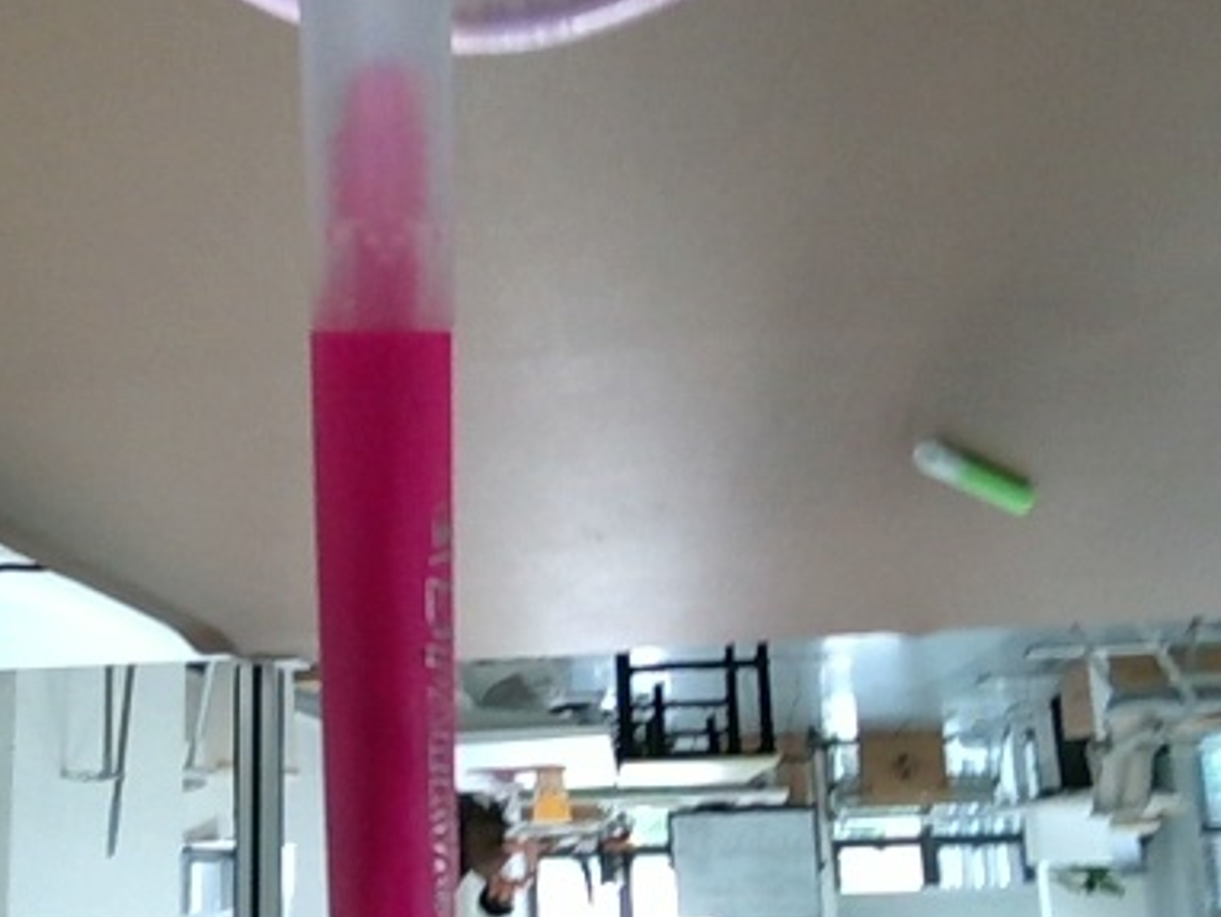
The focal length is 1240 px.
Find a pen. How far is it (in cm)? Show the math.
Pixel: (385, 640)
Edges: (316, 556), (450, 555)
Size in the image = sqrt((450 - 316)^2 + (556 - 555)^2) = 134 px
Actual size ≈ 1.4 cm
Distance from the camera = focal length * actual size / size in the image = 1240 * 1.4 / 134 = 13.0 cm
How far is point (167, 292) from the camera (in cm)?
46.4
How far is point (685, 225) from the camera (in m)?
0.424
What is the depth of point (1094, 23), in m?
0.322
